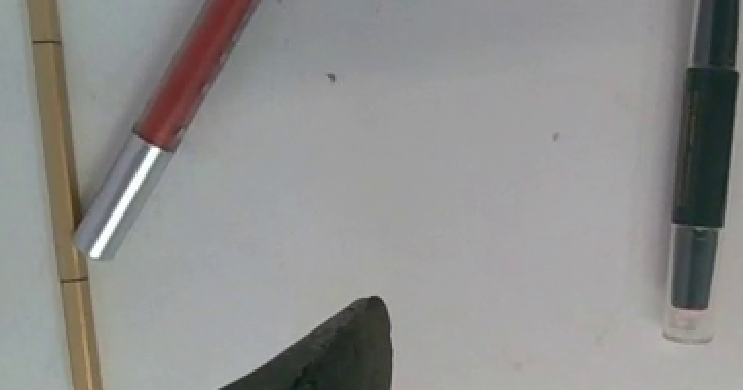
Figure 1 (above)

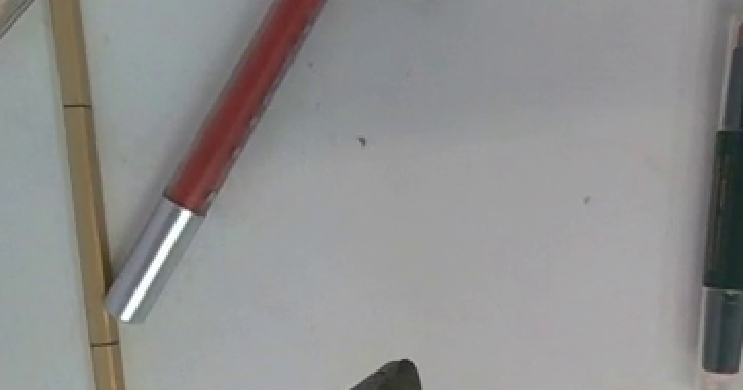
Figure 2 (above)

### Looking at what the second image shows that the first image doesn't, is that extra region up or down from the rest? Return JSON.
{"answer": "up"}

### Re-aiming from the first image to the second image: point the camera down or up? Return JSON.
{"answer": "up"}

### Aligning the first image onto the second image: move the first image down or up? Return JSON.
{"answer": "down"}

